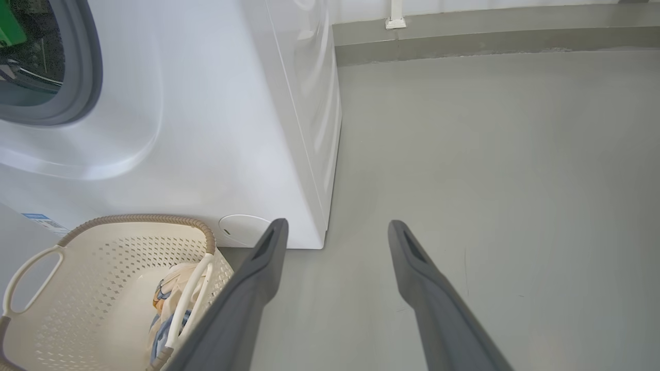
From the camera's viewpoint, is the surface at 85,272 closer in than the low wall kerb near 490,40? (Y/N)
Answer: Y
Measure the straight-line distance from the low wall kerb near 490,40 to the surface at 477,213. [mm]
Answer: 611 mm
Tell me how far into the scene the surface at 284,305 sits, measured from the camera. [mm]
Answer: 391 mm
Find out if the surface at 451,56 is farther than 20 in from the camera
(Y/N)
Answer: Y
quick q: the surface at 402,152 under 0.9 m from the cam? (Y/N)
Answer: Y
